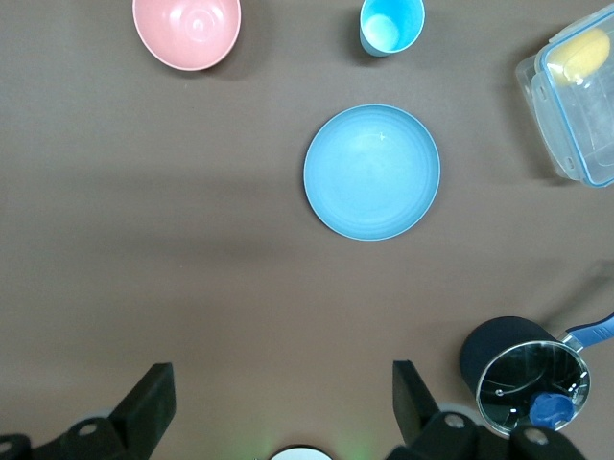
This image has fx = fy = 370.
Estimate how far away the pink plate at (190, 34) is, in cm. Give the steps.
Actual size: about 12.5 cm
Edge pixels: (139, 35), (237, 35)
Apparent size = 237 - 139 = 98 px
Depth = focal length * actual size / apparent size = 370 * 12.5 / 98 = 47.2 cm
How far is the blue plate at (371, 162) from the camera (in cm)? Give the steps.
Actual size: about 20.0 cm
Edge pixels: (372, 104), (372, 240)
Apparent size = 240 - 104 = 136 px
Depth = focal length * actual size / apparent size = 370 * 20.0 / 136 = 54.4 cm
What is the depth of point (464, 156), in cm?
55.7
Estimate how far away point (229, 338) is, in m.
0.627
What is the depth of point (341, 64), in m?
0.526
